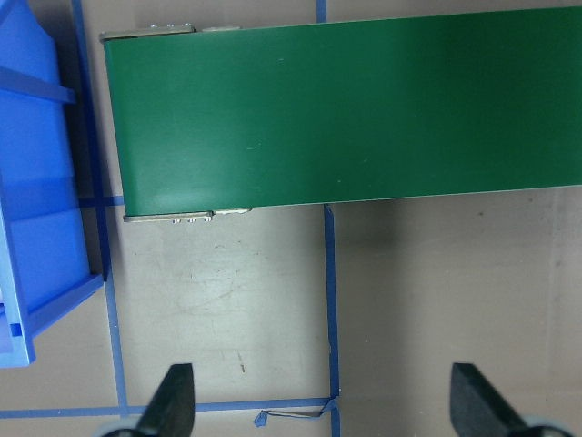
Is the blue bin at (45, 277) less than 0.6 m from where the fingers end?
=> yes
